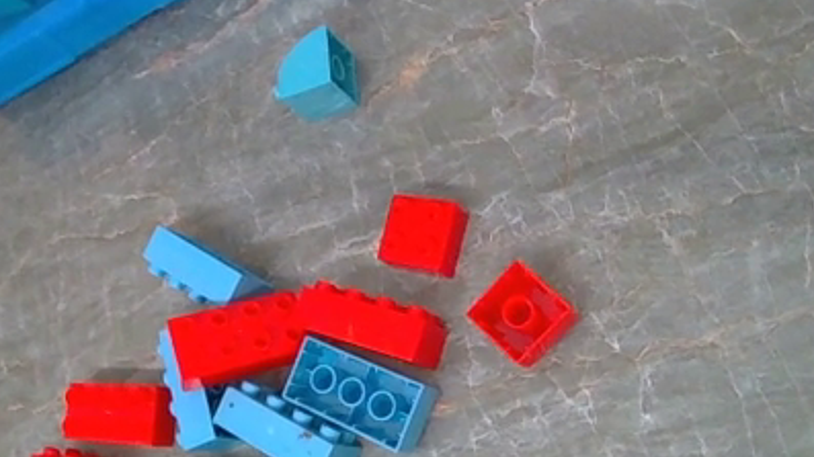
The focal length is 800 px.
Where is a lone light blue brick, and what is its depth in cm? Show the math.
Location: (316, 70)
Edge pixels: (290, 49), (348, 107)
Apparent size = √((348 - 290)² + (107 - 49)²) = 82 px
True size ≈ 4.1 cm
Distance = focal length × true size / apparent size = 800 × 4.1 / 82 = 40.0 cm
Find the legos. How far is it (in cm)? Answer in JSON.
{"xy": [296, 328], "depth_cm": 38.2}
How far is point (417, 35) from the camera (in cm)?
40.3
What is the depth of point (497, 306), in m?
0.34
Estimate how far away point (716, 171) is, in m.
0.32
